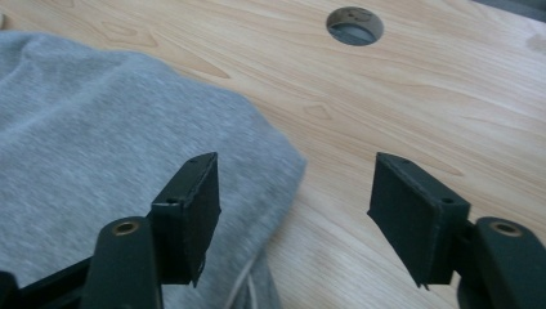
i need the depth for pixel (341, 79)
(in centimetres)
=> 21.6 centimetres
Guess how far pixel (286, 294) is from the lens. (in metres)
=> 0.150 metres
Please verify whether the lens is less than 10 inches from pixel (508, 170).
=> yes
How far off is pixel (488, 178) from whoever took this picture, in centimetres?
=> 18.0 centimetres
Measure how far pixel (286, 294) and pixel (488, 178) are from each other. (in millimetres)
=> 148 millimetres
